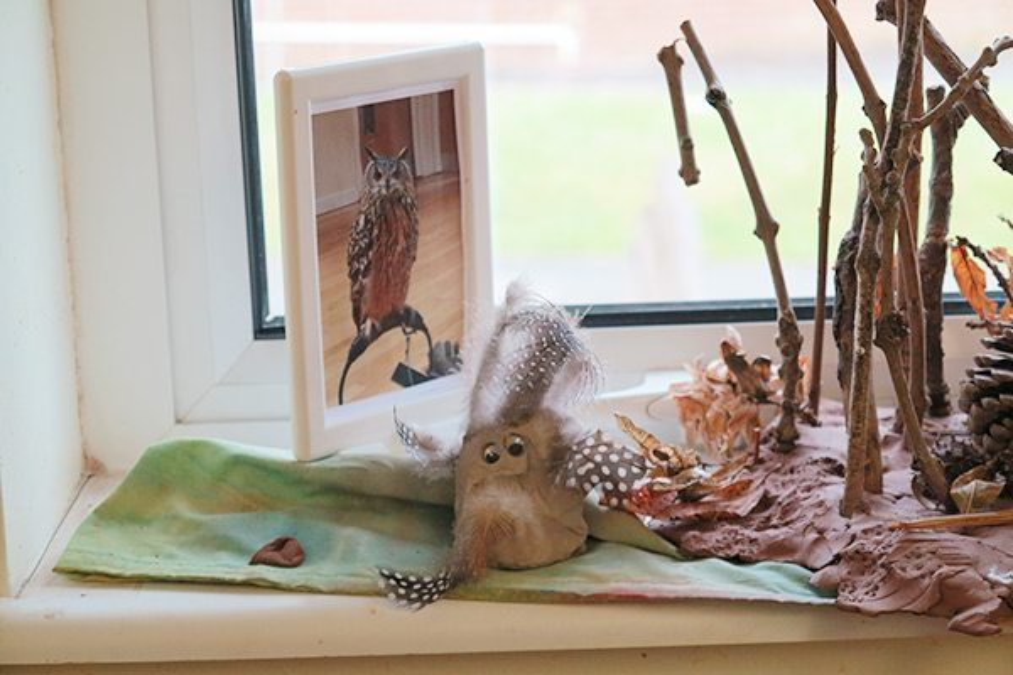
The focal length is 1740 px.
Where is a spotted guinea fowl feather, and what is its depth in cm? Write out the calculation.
Pixel: (605, 469)
Opposite edges: (568, 456), (637, 481)
Size in the image = sqrt((637 - 568)^2 + (481 - 456)^2) = 73 px
Real size ≈ 3.3 cm
Distance from the camera = focal length * real size / size in the image = 1740 * 3.3 / 73 = 78.7 cm
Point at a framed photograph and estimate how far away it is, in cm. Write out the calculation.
Pixel: (380, 237)
Opposite edges: (360, 442), (400, 54)
Size in the image = sqrt((400 - 360)^2 + (442 - 54)^2) = 390 px
Real size ≈ 18.7 cm
Distance from the camera = focal length * real size / size in the image = 1740 * 18.7 / 390 = 83.4 cm
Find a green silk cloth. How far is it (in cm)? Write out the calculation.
Pixel: (367, 534)
Opposite edges: (103, 507), (826, 594)
Size in the image = sqrt((826 - 103)^2 + (594 - 507)^2) = 728 px
Real size ≈ 34.0 cm
Distance from the camera = focal length * real size / size in the image = 1740 * 34.0 / 728 = 81.3 cm
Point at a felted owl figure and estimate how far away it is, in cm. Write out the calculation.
Pixel: (519, 453)
Opposite edges: (417, 608), (566, 314)
Size in the image = sqrt((566 - 417)^2 + (608 - 314)^2) = 330 px
Real size ≈ 14.7 cm
Distance from the camera = focal length * real size / size in the image = 1740 * 14.7 / 330 = 77.5 cm
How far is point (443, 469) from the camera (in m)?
0.80
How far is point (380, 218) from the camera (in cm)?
83.3
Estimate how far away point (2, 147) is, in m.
0.77
